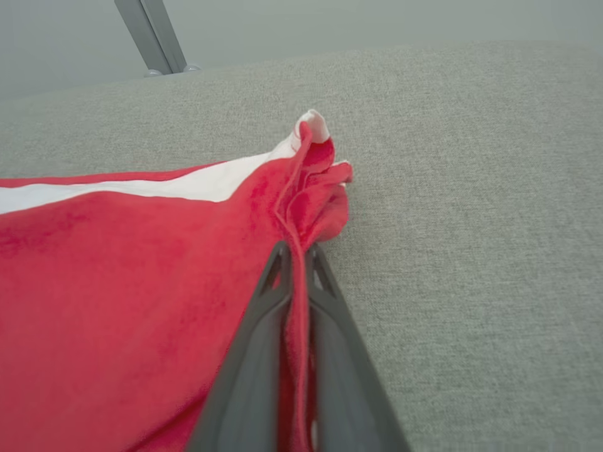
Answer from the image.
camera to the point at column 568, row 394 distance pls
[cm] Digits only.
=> 11.7
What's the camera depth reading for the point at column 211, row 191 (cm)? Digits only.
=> 16.7
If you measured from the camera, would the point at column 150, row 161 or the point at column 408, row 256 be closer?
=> point at column 408, row 256
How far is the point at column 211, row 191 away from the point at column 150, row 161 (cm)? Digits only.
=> 7.0
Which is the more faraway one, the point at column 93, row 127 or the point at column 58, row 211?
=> point at column 93, row 127
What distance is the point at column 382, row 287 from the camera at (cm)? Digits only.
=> 14.5
